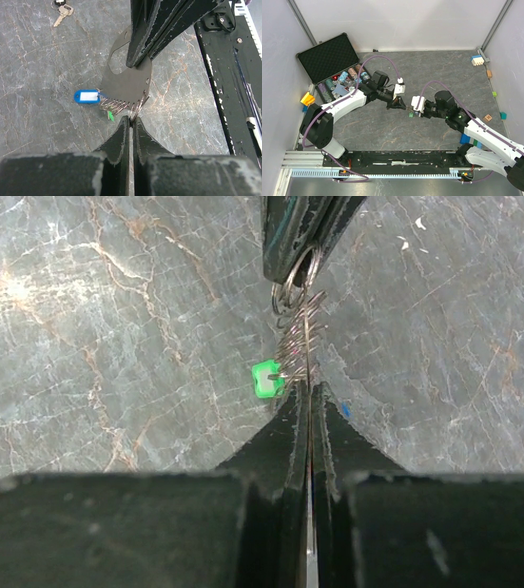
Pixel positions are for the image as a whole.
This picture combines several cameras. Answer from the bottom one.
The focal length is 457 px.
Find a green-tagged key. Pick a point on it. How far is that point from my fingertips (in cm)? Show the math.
Where the fingertips would meet: at (311, 390), depth ≈ 15.0 cm
Green-tagged key: at (268, 379), depth ≈ 29.3 cm
Ahead = object depth - fingertip depth = 29.3 - 15.0 = 14.3 cm
Right of the fingertips ≈ -2.9 cm
Down from the fingertips ≈ 1.0 cm
Total distance = √(ahead² + right² + down²) = √(14.3² + (-2.9)² + 1.0²) = 14.6 cm
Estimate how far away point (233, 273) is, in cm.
30.8
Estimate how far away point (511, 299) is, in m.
0.392
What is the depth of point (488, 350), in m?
0.375
